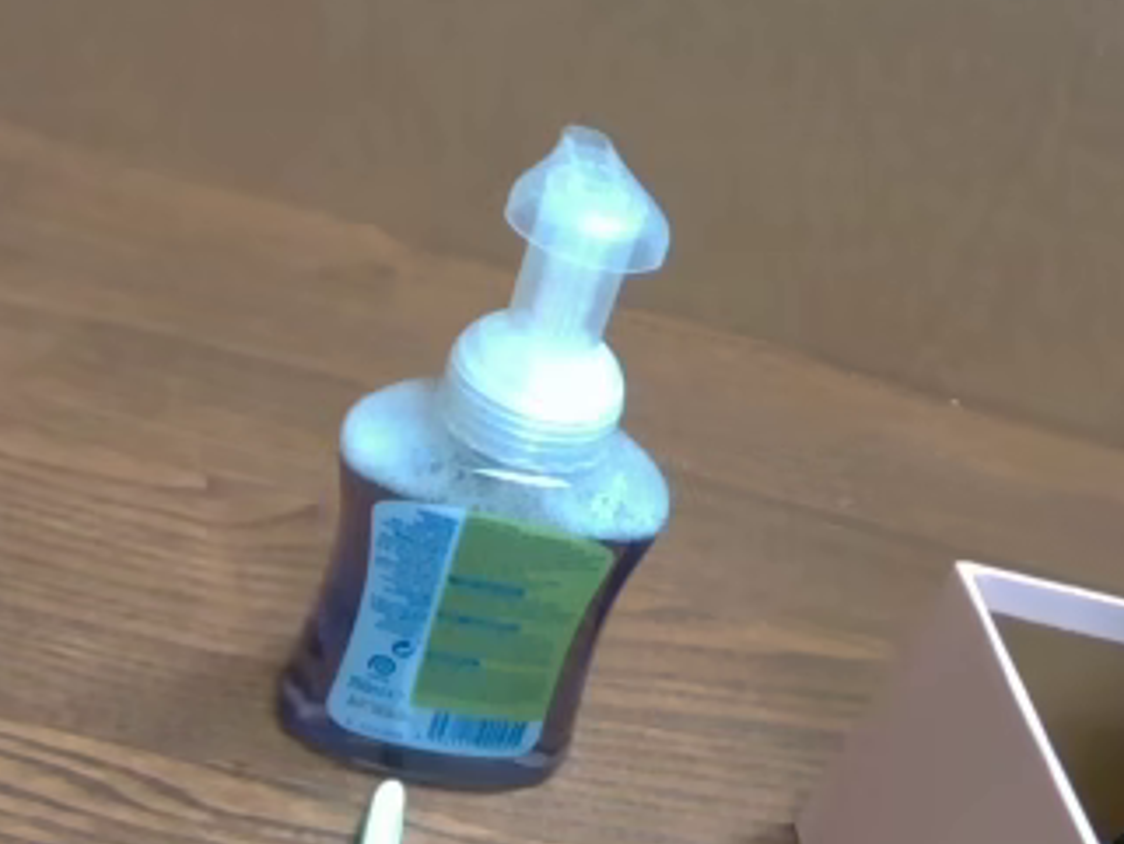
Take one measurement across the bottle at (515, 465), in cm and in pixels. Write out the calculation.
Physical span ≈ 7.7 cm
Edges: (361, 400), (661, 527)
Span in pixels = √((661 − 361)² + (527 − 400)²) = 326 px
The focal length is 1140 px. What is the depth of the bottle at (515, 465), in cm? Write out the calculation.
Depth = focal length × physical span / span in pixels = 1140 × 7.7 / 326 = 26.9 cm
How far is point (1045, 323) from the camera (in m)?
0.61
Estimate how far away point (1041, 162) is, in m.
0.57
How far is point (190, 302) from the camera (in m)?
0.49
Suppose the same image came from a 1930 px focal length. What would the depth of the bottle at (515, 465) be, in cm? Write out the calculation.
Depth = focal length × physical span / span in pixels = 1930 × 7.7 / 326 = 45.6 cm
